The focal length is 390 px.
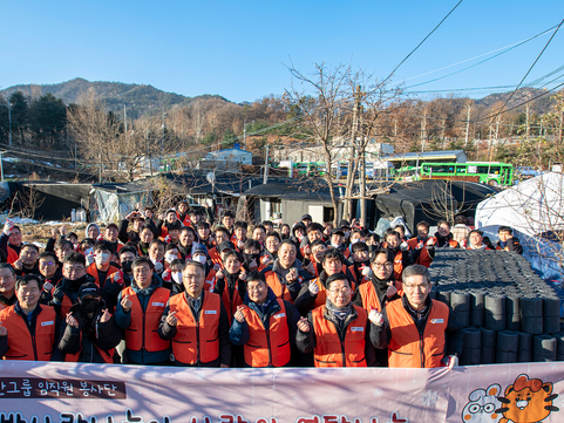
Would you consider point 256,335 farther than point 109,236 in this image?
No

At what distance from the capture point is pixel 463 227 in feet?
26.8

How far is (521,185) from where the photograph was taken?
9396mm

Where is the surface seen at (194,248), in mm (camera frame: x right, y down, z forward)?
(-1321, 570, 5866)

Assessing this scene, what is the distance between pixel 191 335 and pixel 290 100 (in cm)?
914

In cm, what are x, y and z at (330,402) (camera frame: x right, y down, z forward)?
(40, 160, 320)

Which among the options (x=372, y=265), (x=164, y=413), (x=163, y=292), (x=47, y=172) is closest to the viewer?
(x=164, y=413)

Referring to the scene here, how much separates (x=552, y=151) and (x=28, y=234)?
1692cm

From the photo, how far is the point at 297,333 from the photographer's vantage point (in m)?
3.42

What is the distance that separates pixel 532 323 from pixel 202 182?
19640mm

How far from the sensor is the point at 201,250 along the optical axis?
5.60 m

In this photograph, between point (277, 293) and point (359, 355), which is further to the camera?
point (277, 293)

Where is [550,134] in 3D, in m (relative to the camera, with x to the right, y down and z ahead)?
(4.57, -1.30, 6.79)

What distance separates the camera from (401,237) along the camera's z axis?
7.26m

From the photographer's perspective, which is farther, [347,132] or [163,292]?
[347,132]

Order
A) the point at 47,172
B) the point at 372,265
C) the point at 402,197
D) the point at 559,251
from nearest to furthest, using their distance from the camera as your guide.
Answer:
the point at 372,265 → the point at 559,251 → the point at 402,197 → the point at 47,172

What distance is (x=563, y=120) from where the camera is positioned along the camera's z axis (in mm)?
6248

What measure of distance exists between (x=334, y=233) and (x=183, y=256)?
2.55 meters

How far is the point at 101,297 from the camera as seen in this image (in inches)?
159

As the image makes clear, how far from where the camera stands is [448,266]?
5.26 metres

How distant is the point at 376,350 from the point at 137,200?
16625 mm

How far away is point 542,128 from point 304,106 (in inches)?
237

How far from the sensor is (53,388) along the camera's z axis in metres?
3.14
